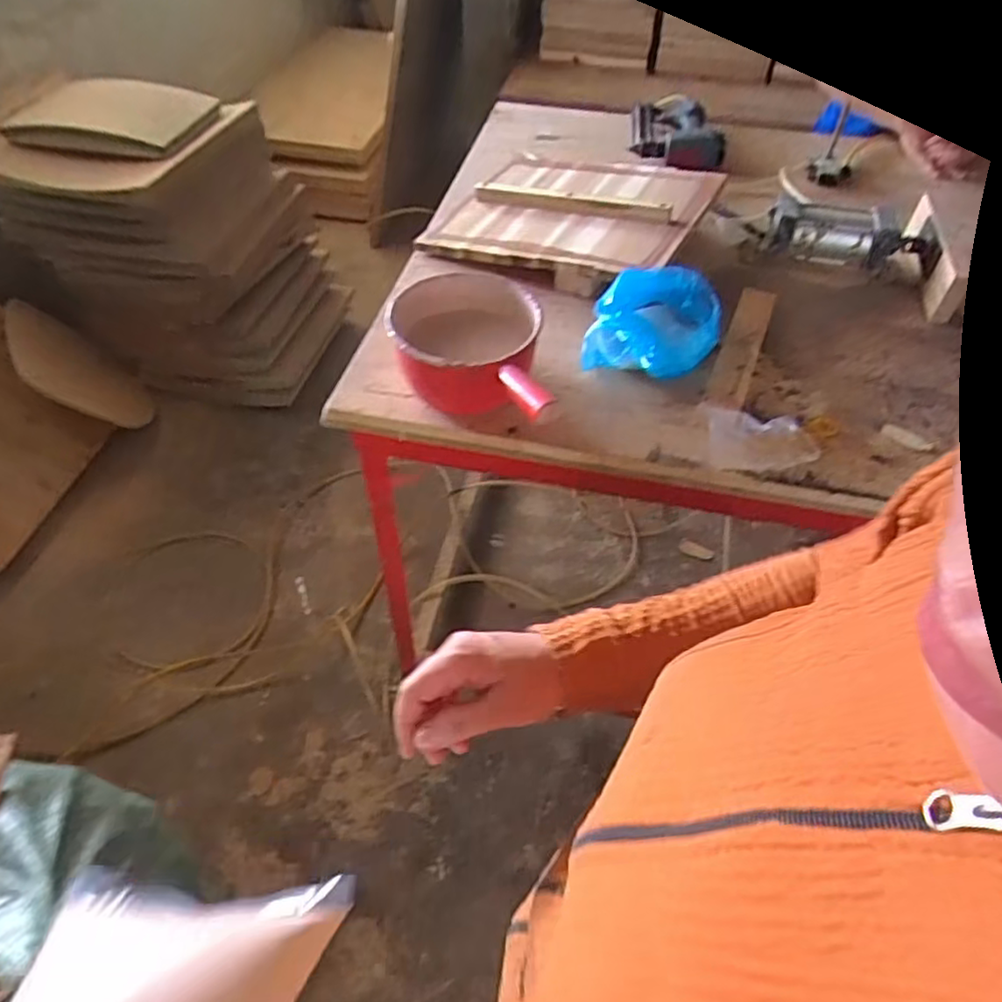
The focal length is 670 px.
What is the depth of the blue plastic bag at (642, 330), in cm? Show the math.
Edge pixels: (585, 331), (722, 331)
Physical span across the view ≈ 18.7 cm
Span in pixels = 722 − 585 = 137 px
Depth = focal length × physical span ÷ span in pixels = 670 × 18.7 ÷ 137 = 91.5 cm
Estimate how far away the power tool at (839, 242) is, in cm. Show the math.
Edge pixels: (767, 220), (941, 252)
Physical span across the view ≈ 27.8 cm
Span in pixels = √((941 − 767)² + (252 − 220)²) = 177 px
Depth = focal length × physical span ÷ span in pixels = 670 × 27.8 ÷ 177 = 105.2 cm
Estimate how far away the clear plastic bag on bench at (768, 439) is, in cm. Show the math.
Edge pixels: (707, 435), (820, 454)
Physical span across the view ≈ 13.8 cm
Span in pixels = √((820 − 707)² + (454 − 435)²) = 115 px
Depth = focal length × physical span ÷ span in pixels = 670 × 13.8 ÷ 115 = 80.4 cm
